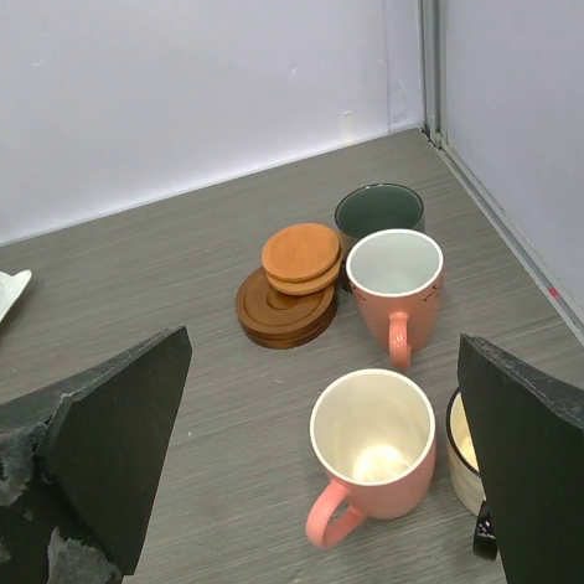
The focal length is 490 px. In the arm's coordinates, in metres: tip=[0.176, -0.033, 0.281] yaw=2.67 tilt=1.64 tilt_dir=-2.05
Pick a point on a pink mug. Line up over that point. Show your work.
Pink mug: at (372, 420)
Going straight down, the gripper lands at: (403, 576)
Offset right in the image ≈ -0.010 m
Offset up in the image ≈ 0.095 m
Image right, in the arm's axes = (cos(yaw), sin(yaw)) = (cos(2.67), sin(2.67)) = (-0.891, 0.454)
Image up, in the arm's axes = (-sin(yaw), cos(yaw)) = (-0.454, -0.891)
Move = offset right × image right + offset up × image up = -0.010 × (-0.891, 0.454) + 0.095 × (-0.454, -0.891) = (-0.034, -0.089) m
Goal = tip + move = (0.176, -0.033) + (-0.034, -0.089) = (0.142, -0.122) m
Distance to move = √((-0.034)² + (-0.089)²) = 0.095 m
Lined up to begin with (within 0.02 m)? 0.095 ≥ 0.02, so no
